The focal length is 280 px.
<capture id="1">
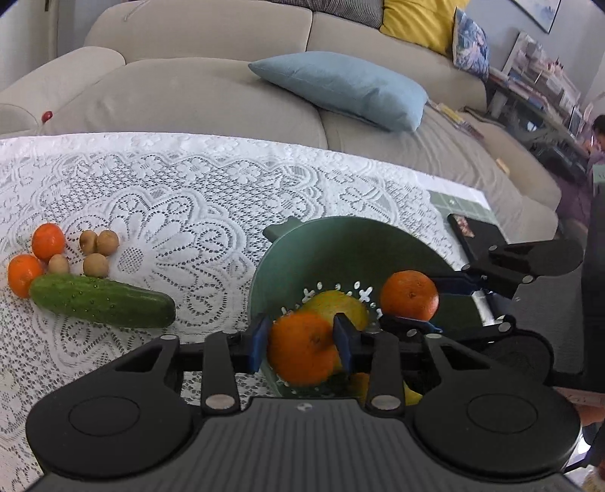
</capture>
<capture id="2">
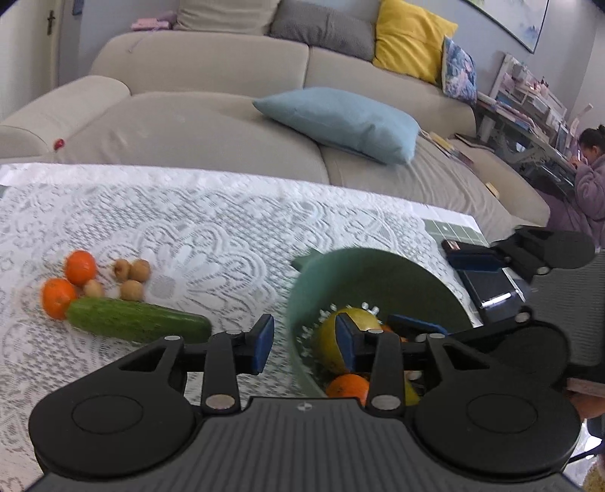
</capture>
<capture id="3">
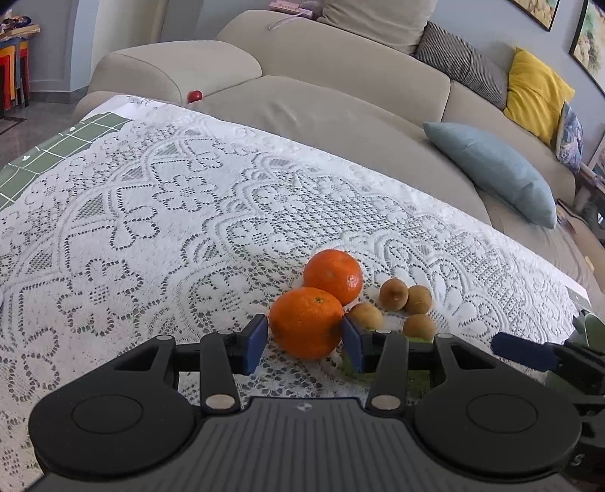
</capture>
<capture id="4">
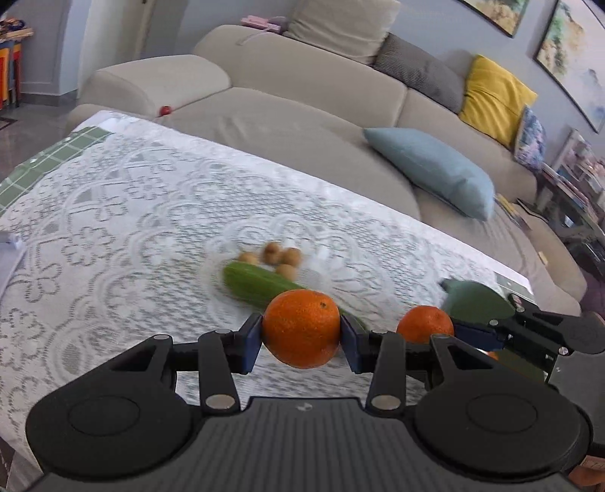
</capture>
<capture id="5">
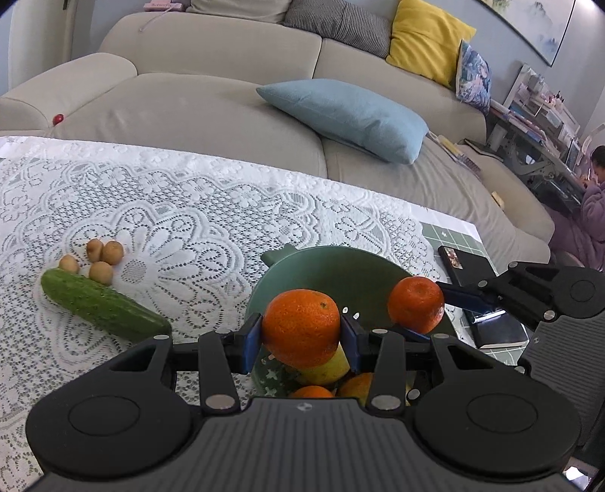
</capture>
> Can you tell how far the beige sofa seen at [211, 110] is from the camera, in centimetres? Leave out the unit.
60.7
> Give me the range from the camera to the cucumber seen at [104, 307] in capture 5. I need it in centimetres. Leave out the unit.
19.8
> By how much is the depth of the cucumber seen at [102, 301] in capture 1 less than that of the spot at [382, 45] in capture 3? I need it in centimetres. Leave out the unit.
70.7
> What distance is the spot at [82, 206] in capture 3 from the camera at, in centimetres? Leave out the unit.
20.2
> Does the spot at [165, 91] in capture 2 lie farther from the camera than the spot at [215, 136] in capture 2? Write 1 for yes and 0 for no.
1
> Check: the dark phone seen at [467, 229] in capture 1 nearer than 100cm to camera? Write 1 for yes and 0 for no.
1
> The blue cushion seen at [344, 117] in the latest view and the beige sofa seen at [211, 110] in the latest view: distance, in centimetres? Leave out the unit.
32.7
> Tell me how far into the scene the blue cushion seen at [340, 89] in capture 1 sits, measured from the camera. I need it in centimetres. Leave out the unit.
58.3
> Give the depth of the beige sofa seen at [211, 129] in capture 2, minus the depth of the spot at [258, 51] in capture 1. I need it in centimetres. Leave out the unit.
-25.8
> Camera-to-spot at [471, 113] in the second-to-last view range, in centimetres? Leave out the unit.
108.2
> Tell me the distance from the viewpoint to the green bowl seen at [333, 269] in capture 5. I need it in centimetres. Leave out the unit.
27.6
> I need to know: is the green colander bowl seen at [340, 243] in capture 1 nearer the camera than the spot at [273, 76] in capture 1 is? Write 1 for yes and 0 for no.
1
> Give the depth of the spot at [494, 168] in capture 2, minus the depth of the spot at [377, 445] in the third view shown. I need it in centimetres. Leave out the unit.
95.3
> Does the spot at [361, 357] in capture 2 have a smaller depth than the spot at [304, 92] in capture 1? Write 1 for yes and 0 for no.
1
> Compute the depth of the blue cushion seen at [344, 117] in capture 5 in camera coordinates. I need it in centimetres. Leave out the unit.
63.3
